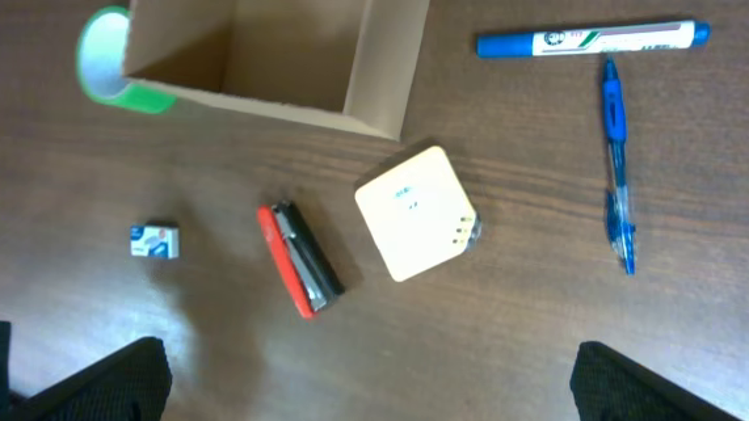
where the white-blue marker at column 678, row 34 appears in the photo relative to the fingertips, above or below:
above
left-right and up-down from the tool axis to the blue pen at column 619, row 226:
0.162 m right, then 0.059 m down
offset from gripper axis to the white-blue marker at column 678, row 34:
0.188 m right, then 0.058 m up
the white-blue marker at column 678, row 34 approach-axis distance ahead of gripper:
0.209 m
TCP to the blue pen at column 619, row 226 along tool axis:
0.178 m
